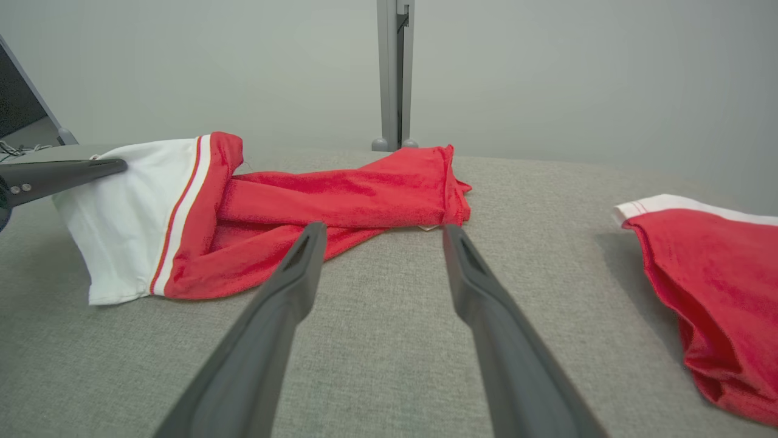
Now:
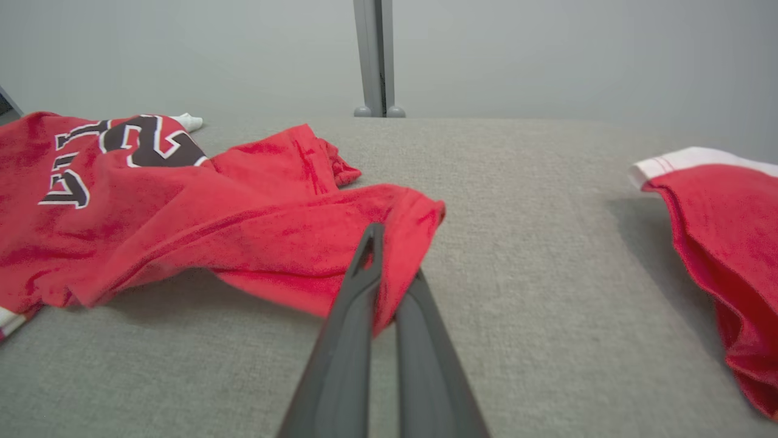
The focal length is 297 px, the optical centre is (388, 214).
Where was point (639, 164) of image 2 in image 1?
[620, 206]
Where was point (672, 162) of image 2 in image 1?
[646, 205]
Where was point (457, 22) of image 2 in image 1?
[469, 70]
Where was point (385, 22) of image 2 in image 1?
[405, 66]
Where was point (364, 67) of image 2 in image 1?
[383, 103]
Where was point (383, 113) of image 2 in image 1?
[398, 145]
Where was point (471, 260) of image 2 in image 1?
hidden
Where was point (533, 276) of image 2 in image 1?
[534, 292]
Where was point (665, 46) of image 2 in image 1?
[654, 97]
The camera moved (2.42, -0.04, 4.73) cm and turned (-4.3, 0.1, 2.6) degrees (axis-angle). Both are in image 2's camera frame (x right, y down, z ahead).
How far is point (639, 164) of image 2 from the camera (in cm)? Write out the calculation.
Same point in image 1: (620, 206)
Lens distortion: small
With the camera's turn undone = (620, 206) rotated by (4.3, -0.1, -2.6) degrees = (619, 173)
Parallax in x = 619 - 639 = -20 px
Pixels from centre = 619 - 388 = 231 px
Depth = (focal length * move right - pixels from centre * move ahead) / parallax = (297 * 2.42 - 231 * 4.73) / (-20) = (718.74 - 1092.63) / (-20) = -373.89 / (-20) = 18.7 cm
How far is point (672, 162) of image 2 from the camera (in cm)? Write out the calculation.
Same point in image 1: (646, 205)
Lens distortion: too large to triangulate
Depth ≈ 17.6 cm
